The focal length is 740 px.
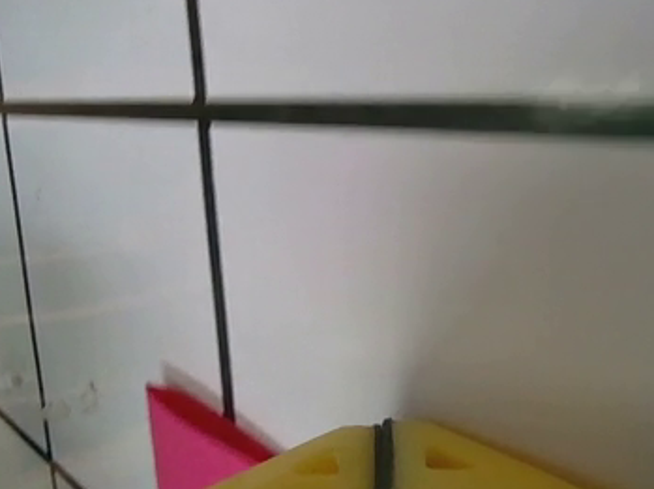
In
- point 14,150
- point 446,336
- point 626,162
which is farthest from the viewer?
point 14,150

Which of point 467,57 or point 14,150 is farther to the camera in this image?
point 14,150

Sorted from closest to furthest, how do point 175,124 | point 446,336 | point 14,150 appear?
point 446,336 → point 175,124 → point 14,150

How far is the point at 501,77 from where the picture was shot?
0.244ft

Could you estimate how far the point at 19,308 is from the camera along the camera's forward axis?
21.5 centimetres

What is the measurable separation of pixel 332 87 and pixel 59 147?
0.319ft

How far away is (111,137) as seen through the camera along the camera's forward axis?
0.484 ft

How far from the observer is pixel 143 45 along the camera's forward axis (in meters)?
0.131

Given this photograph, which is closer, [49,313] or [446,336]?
[446,336]

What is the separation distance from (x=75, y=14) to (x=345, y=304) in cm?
9.0

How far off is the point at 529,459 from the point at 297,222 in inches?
1.76

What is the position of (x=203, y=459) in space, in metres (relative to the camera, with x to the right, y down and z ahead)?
(-0.021, 0.038, 0.134)

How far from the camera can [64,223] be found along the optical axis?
17.6 centimetres

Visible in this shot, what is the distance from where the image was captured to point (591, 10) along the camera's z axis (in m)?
0.065

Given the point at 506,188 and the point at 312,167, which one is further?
the point at 312,167

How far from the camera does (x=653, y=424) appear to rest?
0.069 metres

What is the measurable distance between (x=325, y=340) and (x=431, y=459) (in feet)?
0.096

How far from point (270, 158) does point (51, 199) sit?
92 millimetres

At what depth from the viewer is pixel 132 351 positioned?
0.160m

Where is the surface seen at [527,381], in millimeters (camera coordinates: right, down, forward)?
(22, 15, 80)

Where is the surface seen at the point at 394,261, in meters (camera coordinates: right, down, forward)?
(0.008, 0.002, 0.092)

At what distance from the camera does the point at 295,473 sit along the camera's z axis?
79 millimetres

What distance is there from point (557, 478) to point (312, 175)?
0.049 metres
